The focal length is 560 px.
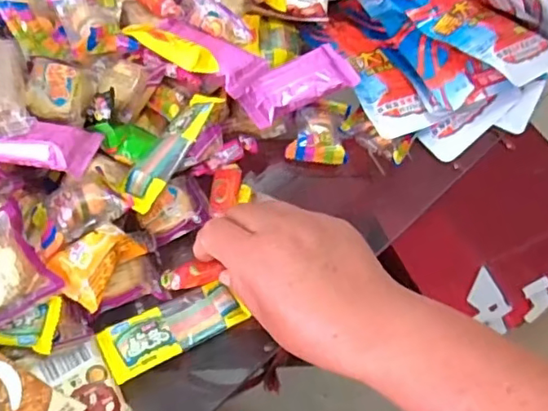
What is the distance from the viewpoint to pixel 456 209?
35.18 inches

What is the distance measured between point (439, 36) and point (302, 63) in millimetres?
118

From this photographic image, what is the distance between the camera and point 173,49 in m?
0.401

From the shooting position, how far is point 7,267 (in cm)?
32.7

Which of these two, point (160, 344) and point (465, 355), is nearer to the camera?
point (465, 355)

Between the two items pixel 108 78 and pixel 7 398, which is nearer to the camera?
pixel 7 398

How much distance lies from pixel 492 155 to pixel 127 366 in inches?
30.54

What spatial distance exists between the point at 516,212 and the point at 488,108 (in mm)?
481

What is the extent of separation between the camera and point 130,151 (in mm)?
389

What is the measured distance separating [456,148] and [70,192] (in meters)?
0.306

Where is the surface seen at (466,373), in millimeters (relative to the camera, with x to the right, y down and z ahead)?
(101, 88, 294)

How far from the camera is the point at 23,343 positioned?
0.334 meters

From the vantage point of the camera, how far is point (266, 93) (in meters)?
0.440

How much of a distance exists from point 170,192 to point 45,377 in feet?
0.483

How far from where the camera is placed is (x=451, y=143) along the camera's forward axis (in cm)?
47.0

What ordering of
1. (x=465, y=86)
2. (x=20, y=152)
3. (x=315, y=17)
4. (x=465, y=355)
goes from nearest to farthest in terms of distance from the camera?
(x=465, y=355) < (x=20, y=152) < (x=465, y=86) < (x=315, y=17)

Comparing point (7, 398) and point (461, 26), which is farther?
point (461, 26)

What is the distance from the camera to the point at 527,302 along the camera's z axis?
87.2cm

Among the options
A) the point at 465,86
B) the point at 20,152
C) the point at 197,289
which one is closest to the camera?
the point at 20,152

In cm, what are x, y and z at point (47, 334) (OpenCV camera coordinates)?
(-13.7, 7.8, 34.0)

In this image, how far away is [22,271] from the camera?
332 mm

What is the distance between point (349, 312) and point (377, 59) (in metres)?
0.261

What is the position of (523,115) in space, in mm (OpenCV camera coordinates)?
(218, -79, 490)
